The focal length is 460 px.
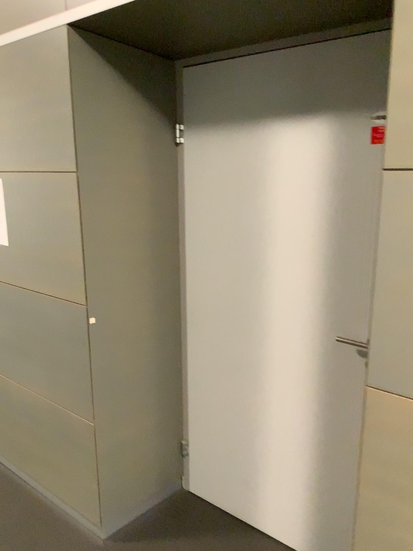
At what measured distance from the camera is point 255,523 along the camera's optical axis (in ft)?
6.79

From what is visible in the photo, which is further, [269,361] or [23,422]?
[23,422]

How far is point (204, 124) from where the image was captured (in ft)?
6.17

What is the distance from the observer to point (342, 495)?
1815mm

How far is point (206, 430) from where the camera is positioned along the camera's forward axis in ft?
7.15

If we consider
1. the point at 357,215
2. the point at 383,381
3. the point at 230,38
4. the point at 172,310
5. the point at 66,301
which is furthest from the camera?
the point at 172,310

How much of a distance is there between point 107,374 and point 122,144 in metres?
0.94

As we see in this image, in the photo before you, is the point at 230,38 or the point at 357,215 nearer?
the point at 357,215

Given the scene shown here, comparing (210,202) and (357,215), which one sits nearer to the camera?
(357,215)

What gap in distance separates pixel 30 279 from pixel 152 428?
88 centimetres

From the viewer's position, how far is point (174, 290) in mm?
2096

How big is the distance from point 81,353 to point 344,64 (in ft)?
4.73

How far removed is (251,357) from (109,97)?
118 cm

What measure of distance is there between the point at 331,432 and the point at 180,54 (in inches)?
62.3

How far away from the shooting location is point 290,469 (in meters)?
1.90

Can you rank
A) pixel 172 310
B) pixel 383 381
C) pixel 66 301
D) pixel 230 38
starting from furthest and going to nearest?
pixel 172 310
pixel 66 301
pixel 230 38
pixel 383 381

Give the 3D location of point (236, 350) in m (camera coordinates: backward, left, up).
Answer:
(-1.98, -0.13, -0.35)

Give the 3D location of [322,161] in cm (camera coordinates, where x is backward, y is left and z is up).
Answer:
(-158, -40, 37)

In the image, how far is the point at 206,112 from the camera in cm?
186

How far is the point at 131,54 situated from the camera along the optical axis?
1.72 m

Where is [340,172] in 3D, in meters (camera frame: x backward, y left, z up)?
(-1.55, -0.45, 0.33)

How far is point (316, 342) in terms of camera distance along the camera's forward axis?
5.66 feet

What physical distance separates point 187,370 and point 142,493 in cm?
61
